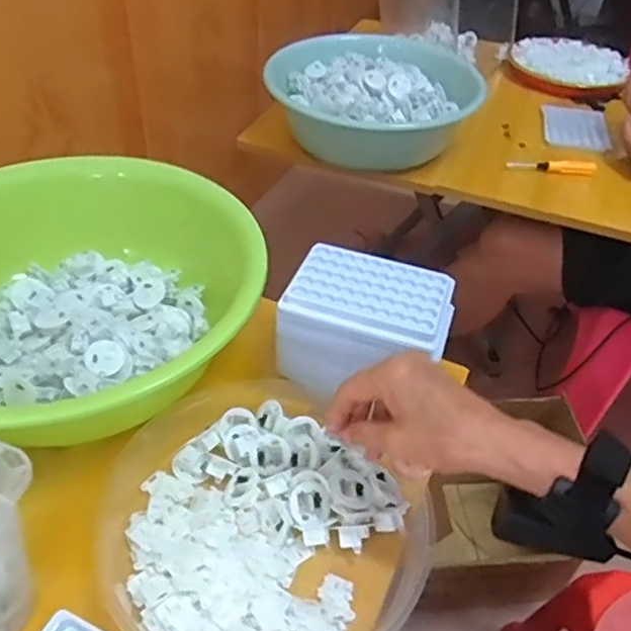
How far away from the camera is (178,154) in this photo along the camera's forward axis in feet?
4.176

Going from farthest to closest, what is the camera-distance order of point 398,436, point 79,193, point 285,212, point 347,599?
point 285,212 > point 79,193 > point 347,599 > point 398,436

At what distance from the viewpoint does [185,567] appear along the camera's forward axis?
432 millimetres

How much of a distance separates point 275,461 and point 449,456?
0.180 metres

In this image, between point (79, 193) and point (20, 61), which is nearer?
point (79, 193)

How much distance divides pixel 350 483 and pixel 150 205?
0.343 metres

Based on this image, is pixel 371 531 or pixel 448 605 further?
pixel 448 605

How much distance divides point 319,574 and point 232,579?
6.4cm

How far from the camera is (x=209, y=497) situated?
1.574ft

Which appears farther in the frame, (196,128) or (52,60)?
(196,128)

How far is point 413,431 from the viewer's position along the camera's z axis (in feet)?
1.247

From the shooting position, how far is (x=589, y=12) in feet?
7.387

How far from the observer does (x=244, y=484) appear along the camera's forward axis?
1.582 ft

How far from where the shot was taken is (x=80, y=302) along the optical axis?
0.605m

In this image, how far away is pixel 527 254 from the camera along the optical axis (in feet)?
2.936

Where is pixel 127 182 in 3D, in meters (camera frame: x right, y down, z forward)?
(-0.184, -0.130, 0.611)

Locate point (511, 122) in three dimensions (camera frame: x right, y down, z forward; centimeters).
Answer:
(30.1, -29.6, 96.2)

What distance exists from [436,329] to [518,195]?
1.408ft

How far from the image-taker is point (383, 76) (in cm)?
87.3

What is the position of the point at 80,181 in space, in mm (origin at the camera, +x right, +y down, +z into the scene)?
(-231, -132, 614)

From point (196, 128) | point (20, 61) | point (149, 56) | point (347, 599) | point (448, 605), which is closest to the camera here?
point (347, 599)

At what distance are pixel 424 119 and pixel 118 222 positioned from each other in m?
0.430

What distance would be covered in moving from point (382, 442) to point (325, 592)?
12.5 cm
